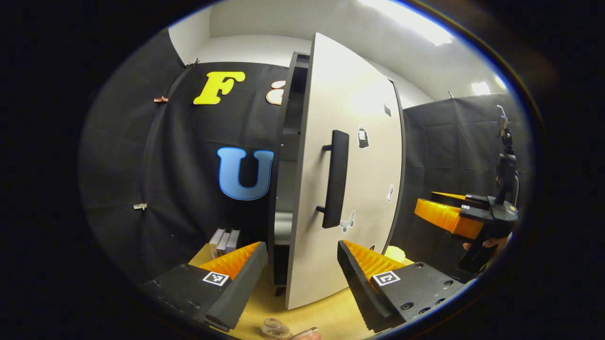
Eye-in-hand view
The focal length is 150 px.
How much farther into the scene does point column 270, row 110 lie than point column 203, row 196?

It's 13.1cm farther away.

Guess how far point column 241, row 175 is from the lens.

Point column 241, row 175 sits about 75.6cm away.

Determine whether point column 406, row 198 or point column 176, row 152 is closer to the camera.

Point column 176, row 152 is nearer the lens.

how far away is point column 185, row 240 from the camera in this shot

64.4cm, roughly.

